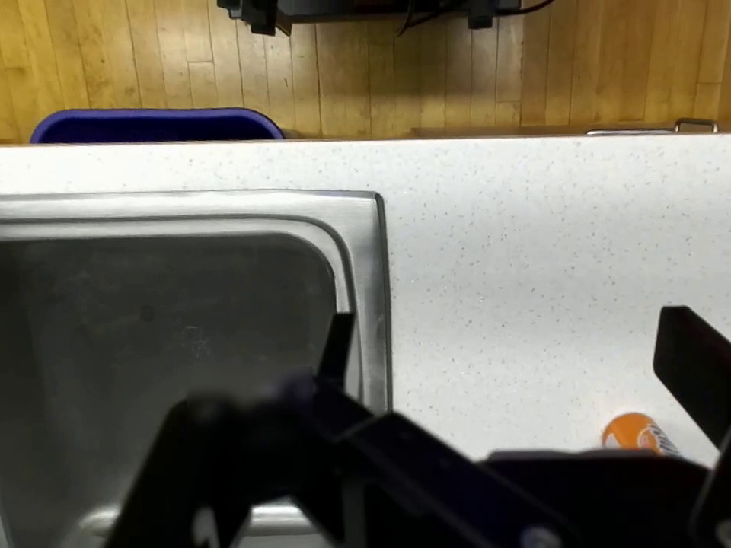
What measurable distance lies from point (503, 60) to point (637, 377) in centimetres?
87.6

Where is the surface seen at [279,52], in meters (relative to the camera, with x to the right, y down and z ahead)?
(-0.182, -0.473, 1.205)

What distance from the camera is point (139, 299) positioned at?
654 mm

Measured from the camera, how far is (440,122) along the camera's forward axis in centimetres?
123.8

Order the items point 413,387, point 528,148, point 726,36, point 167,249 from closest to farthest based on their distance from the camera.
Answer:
point 528,148 < point 413,387 < point 167,249 < point 726,36

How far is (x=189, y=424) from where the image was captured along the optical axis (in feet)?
0.346

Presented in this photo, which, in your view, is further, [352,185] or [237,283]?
[237,283]

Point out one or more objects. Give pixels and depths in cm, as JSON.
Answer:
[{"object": "can", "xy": [632, 431], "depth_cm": 53.5}]

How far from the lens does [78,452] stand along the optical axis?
26.21 inches

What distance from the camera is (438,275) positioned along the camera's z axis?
50.4cm

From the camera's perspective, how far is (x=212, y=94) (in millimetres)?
1237

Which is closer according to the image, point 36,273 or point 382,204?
point 382,204

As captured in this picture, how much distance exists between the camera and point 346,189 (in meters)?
0.484

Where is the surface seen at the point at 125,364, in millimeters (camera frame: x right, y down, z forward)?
(-283, 108, 680)

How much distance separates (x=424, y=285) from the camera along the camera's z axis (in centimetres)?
50.7

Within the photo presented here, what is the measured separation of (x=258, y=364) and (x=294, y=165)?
0.926 ft

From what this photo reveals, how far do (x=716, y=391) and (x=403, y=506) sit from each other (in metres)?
0.088

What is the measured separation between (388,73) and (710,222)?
865 millimetres
